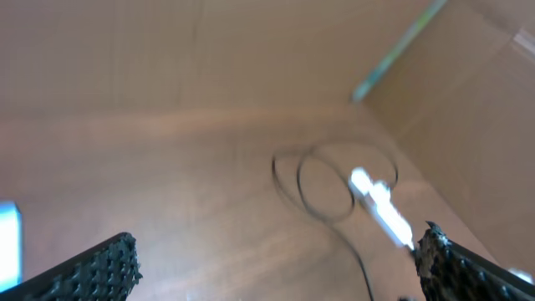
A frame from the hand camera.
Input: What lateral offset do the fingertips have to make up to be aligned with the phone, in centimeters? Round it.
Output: left 32 centimetres
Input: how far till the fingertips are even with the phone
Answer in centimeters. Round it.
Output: ~18 centimetres
